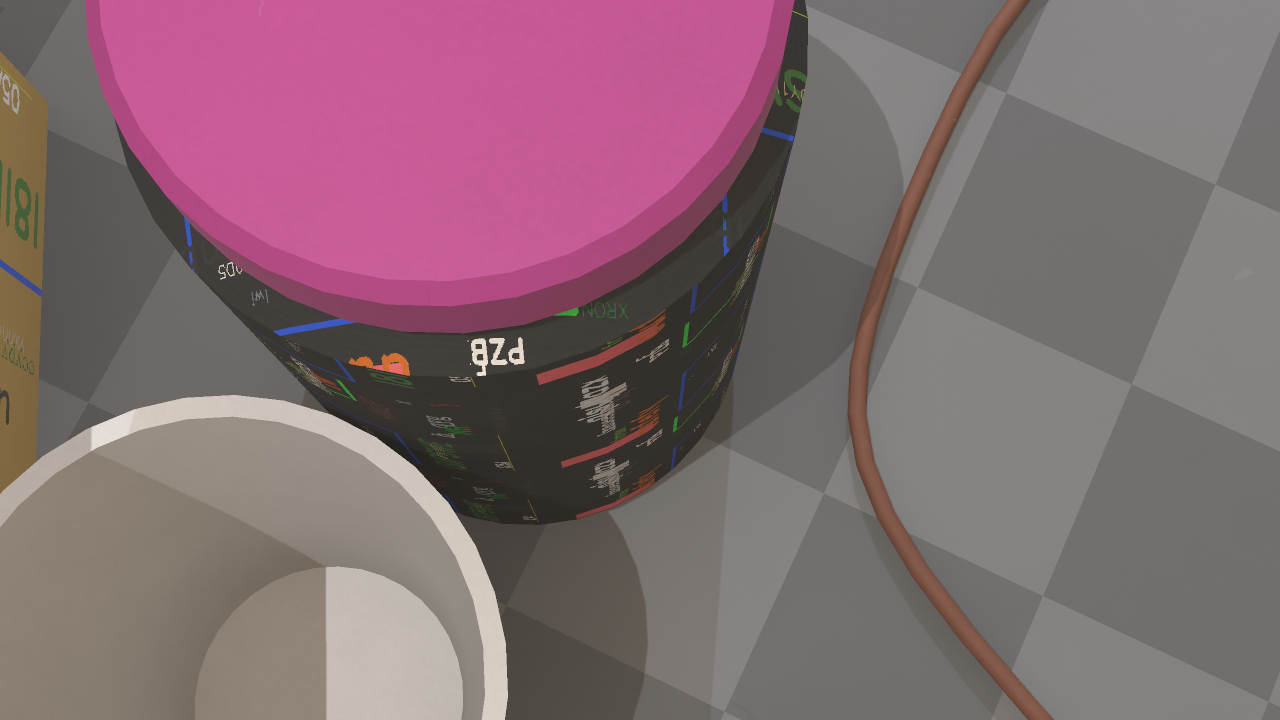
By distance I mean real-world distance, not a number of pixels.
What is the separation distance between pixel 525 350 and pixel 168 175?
0.041m

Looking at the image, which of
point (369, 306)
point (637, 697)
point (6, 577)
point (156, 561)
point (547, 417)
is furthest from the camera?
point (637, 697)

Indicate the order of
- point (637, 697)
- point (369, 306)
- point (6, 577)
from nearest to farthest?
point (369, 306) < point (6, 577) < point (637, 697)

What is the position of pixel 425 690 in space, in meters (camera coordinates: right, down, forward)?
(-0.039, 0.060, 0.296)

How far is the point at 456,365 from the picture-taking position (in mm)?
176

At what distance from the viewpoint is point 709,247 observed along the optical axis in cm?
17.9

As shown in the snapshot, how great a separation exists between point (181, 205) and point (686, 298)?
0.181 feet

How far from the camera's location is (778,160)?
0.597 feet

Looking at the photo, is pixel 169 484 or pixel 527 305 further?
pixel 169 484

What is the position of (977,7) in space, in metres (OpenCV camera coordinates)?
(0.068, -0.071, 0.330)

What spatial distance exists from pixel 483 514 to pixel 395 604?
0.082 feet

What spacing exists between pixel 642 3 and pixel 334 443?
0.085 meters

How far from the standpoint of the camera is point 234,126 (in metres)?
0.162

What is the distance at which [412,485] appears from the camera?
0.219 m

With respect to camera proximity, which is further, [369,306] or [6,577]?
[6,577]

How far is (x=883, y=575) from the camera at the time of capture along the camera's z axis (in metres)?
0.305

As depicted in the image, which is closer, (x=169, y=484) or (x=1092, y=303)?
(x=169, y=484)

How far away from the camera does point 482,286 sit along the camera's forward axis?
6.27 inches

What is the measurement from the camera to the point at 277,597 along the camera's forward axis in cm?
29.9

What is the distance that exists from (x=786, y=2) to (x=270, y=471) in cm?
11.8

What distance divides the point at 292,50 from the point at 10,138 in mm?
162

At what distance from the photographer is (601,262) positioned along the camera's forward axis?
0.161 m

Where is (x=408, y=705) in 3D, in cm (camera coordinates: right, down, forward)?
(-4.2, 6.3, 29.5)
